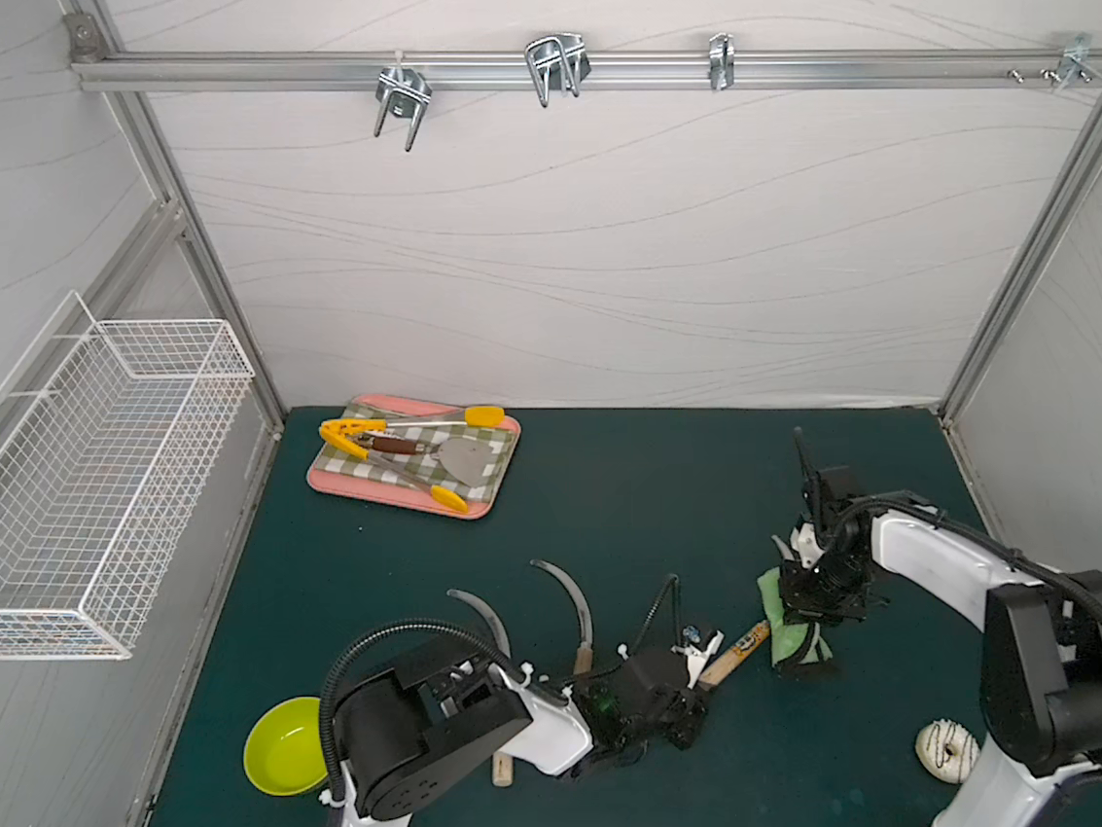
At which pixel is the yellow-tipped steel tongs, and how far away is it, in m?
(488, 416), 1.211 m
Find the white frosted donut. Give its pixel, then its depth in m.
(942, 745), 0.847 m
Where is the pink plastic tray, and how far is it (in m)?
(447, 457), 1.145 m
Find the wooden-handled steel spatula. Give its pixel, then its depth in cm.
(469, 461), 115.2 cm
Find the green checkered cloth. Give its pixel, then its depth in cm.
(400, 444), 116.5 cm
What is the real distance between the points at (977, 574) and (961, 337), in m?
0.749
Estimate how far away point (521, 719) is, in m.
0.506
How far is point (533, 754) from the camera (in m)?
0.618
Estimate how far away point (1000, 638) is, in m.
0.513
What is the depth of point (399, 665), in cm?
52.4
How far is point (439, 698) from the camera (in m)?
0.553
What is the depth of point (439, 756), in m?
0.485
